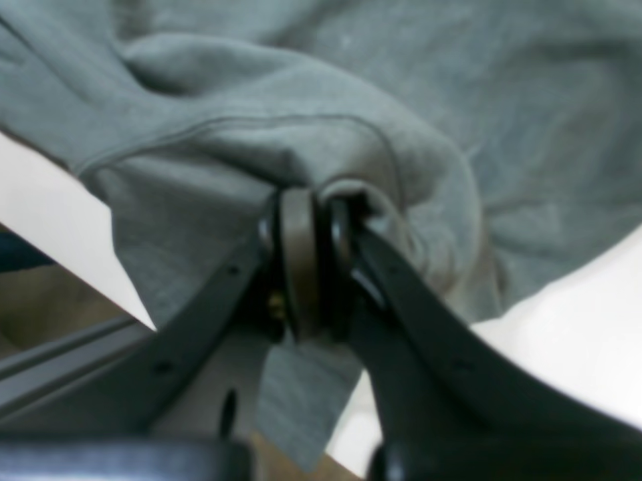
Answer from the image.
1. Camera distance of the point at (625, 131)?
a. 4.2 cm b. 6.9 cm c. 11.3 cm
c
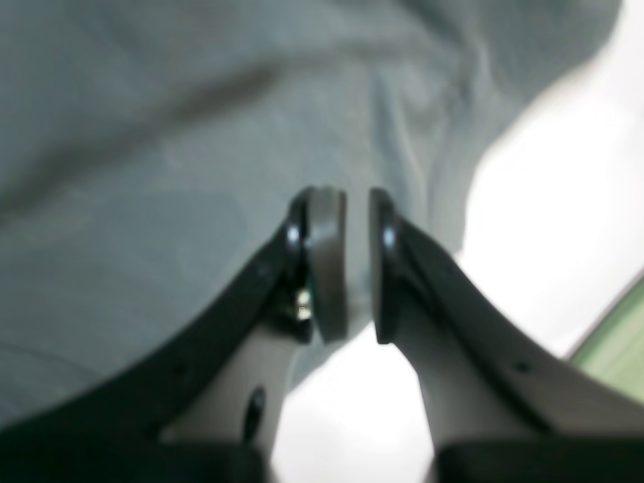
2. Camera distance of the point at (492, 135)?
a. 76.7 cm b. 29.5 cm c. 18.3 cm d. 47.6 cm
c
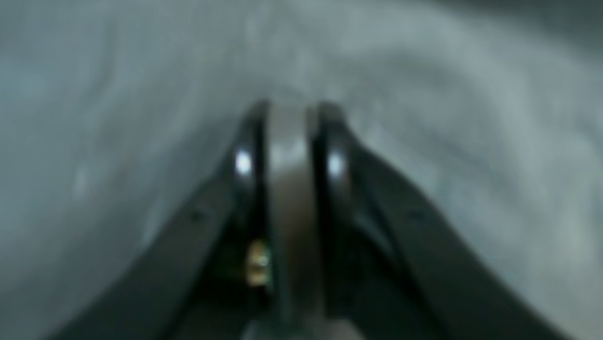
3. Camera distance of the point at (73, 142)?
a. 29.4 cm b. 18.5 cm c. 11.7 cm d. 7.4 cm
c
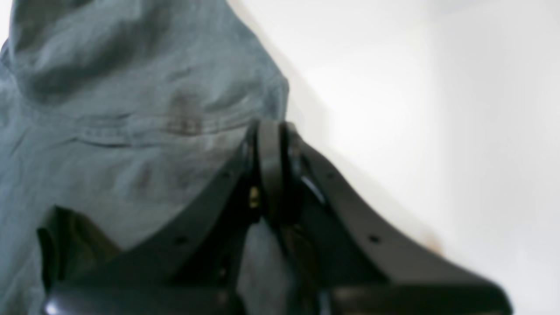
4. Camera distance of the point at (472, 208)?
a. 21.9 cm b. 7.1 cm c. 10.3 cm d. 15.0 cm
c
